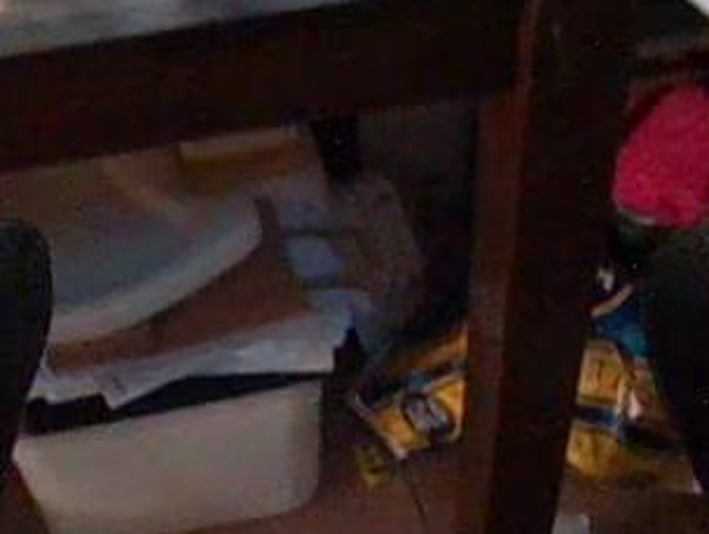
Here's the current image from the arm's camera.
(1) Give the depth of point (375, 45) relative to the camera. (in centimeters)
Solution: 44.0 centimeters.
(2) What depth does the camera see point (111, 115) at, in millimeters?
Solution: 432 millimeters.
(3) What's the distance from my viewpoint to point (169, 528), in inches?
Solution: 38.6 inches.
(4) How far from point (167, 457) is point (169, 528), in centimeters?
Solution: 11.5 centimeters.
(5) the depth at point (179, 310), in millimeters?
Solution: 881 millimeters.
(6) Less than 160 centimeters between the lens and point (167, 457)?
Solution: Yes.
